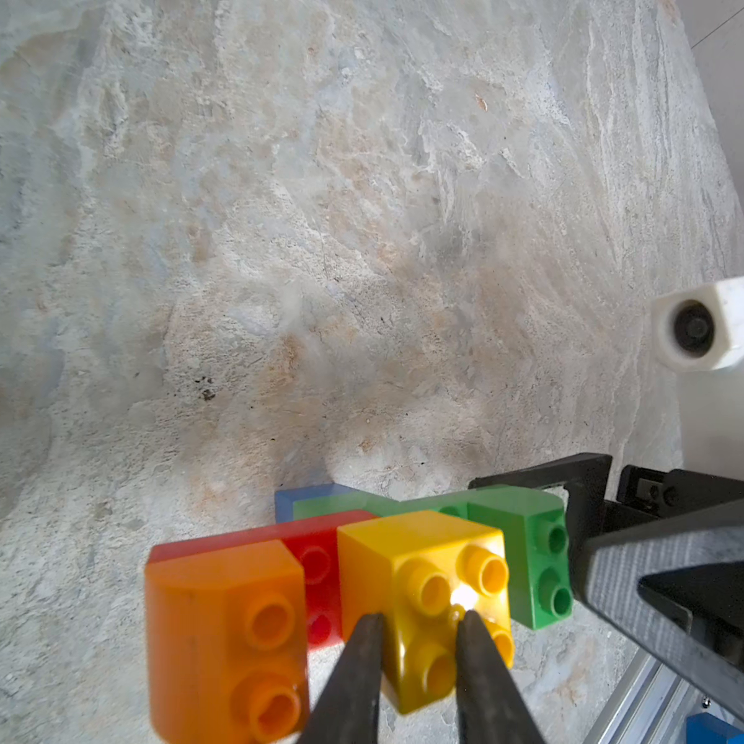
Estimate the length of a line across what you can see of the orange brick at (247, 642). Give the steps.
True size ≈ 3.1 cm
Edge pixels: (148, 647), (306, 640)
Size in pixels = √((306 − 148)² + (647 − 640)²) = 158 px
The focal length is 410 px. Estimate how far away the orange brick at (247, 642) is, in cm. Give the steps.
Distance = focal length × true size ÷ size in pixels = 410 × 3.1 ÷ 158 = 8.0 cm
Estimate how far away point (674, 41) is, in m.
0.445
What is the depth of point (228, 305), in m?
0.199
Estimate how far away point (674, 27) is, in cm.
44.7
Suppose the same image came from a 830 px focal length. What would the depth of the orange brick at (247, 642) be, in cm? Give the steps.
Distance = focal length × true size ÷ size in pixels = 830 × 3.1 ÷ 158 = 16.3 cm
